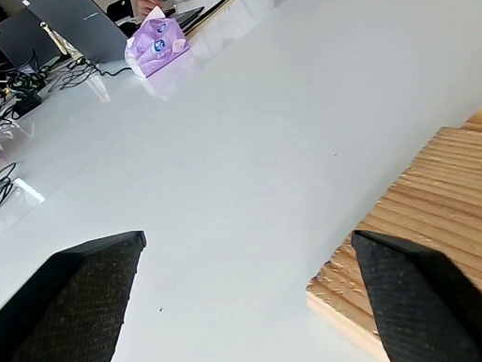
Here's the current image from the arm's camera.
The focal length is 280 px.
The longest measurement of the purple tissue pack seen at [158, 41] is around 5.0 in.
